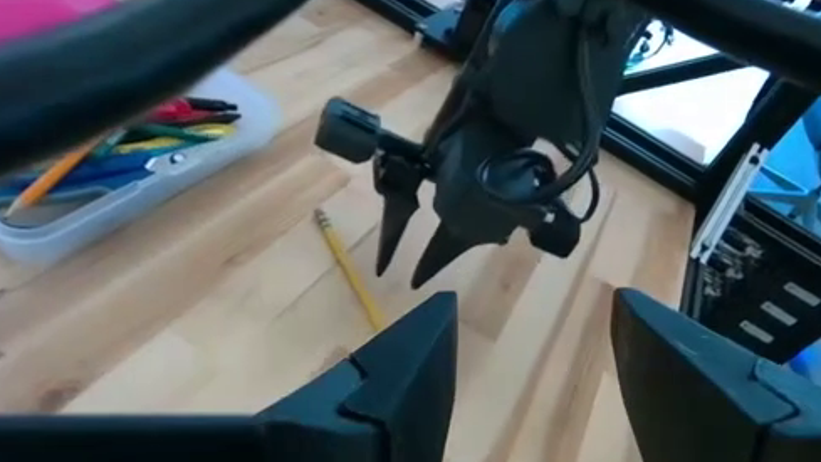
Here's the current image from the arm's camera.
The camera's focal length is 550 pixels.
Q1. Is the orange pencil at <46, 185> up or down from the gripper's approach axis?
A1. You'd move down.

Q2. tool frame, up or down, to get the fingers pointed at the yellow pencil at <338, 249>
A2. Go down.

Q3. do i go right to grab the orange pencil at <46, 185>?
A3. No.

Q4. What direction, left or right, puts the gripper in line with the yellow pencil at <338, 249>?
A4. Going by the photo, left.

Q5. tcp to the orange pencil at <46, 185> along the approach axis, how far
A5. Looks like 22 centimeters.

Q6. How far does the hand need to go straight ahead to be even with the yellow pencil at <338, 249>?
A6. It's 29 centimeters.

